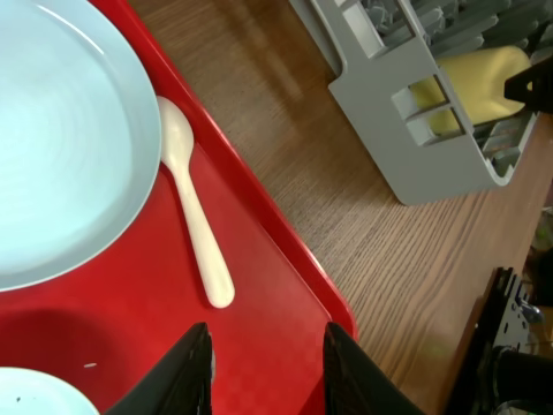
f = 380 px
(1) How much higher or lower than the tool line is the white spoon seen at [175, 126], as seen by the wrist camera, in mm? No need to be exact. Don't use digits.
Solution: up nine millimetres
(2) What forward advance puts the fingertips level with the white spoon, in mm? No need to be exact. Don't use digits.
Solution: one hundred ninety millimetres
(3) Would the gripper have to move left or right to meet the white spoon?
Solution: left
